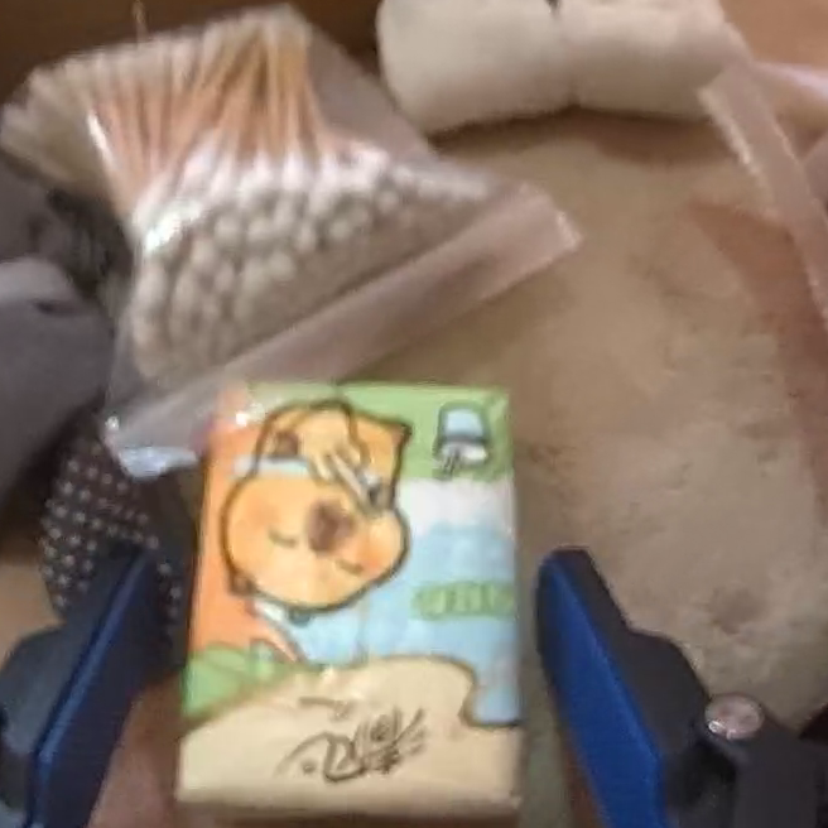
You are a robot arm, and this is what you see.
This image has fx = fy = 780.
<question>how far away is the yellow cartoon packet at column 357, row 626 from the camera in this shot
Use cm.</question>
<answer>9.9 cm</answer>
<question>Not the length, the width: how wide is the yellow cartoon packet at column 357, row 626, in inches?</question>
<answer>1.7 in</answer>
